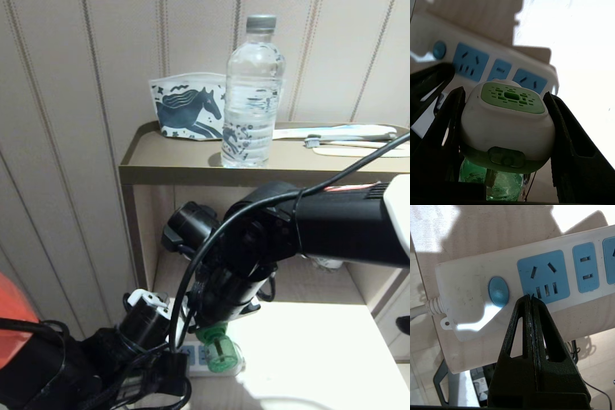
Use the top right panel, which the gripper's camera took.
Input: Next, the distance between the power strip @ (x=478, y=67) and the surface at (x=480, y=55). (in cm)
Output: approximately 1.2 centimetres
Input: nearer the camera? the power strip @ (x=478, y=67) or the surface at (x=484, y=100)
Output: the surface at (x=484, y=100)
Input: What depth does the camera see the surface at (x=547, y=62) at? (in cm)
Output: approximately 22.0 centimetres
